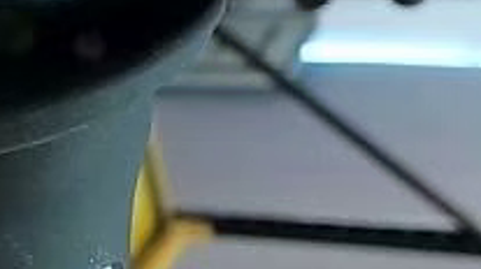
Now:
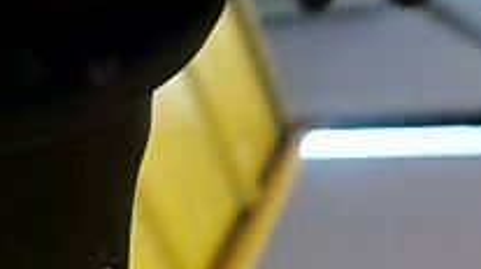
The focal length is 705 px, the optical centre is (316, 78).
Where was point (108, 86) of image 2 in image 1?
on the gripper
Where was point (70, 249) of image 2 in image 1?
on the gripper
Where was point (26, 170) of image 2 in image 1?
on the gripper
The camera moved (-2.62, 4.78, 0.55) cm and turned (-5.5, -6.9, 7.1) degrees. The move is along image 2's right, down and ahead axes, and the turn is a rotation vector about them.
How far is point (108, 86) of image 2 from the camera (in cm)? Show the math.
In image 1: it moves with the camera, so can't triangulate
Depth ≈ 6.4 cm
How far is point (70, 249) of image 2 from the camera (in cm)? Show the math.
In image 1: it moves with the camera, so can't triangulate
Depth ≈ 7.4 cm
